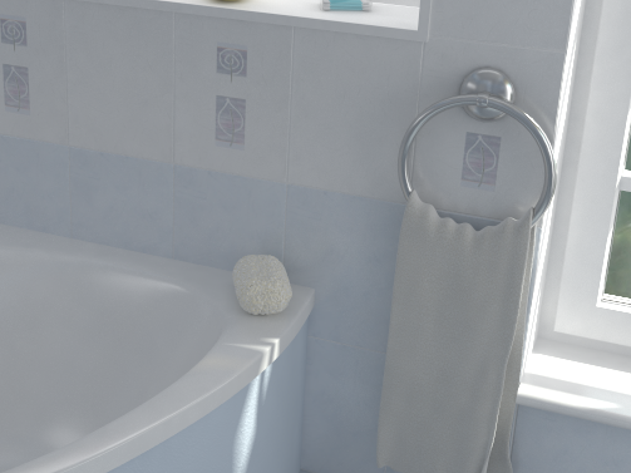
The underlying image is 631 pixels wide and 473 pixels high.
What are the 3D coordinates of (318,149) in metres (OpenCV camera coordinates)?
(0.00, -0.17, 2.19)

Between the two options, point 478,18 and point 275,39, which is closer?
point 478,18

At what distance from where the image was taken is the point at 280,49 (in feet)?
7.00

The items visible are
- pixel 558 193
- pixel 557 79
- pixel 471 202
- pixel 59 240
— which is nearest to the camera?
pixel 557 79

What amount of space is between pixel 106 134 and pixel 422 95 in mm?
695

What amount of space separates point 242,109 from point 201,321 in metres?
0.44

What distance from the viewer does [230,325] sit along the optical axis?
2.14 meters

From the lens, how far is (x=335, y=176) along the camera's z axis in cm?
219

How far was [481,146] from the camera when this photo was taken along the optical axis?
2.08 metres

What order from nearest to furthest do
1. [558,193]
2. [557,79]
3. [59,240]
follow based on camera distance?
[557,79] < [558,193] < [59,240]

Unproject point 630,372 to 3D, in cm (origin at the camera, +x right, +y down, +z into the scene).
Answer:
(63, 27, 229)

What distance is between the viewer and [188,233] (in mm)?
2358

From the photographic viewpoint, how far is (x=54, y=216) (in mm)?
2460

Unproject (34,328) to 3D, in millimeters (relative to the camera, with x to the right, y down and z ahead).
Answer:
(-612, 200, 2394)

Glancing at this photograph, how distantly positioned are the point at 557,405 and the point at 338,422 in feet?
1.57

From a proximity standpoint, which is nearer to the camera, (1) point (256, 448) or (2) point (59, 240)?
(1) point (256, 448)

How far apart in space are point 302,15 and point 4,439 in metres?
1.12

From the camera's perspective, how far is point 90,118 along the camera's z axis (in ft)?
7.66

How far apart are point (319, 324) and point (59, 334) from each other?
567 millimetres

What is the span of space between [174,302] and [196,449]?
44 centimetres

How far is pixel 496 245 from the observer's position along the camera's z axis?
6.76 ft

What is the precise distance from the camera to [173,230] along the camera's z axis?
2.37 metres
